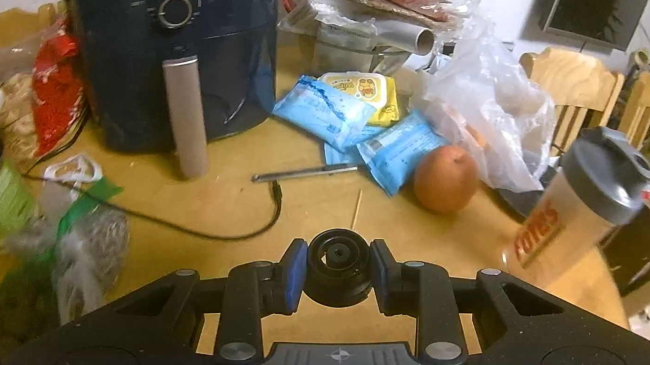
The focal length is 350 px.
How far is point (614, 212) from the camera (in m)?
0.188
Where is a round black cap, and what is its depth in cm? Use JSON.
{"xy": [339, 268], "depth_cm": 13.1}
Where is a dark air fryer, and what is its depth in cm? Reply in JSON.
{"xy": [174, 30], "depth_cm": 27.1}
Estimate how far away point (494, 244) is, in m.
0.341
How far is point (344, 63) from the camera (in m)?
0.425
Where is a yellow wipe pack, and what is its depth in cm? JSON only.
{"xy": [366, 91], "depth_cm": 42.6}
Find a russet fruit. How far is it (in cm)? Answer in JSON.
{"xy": [445, 178], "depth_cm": 34.2}
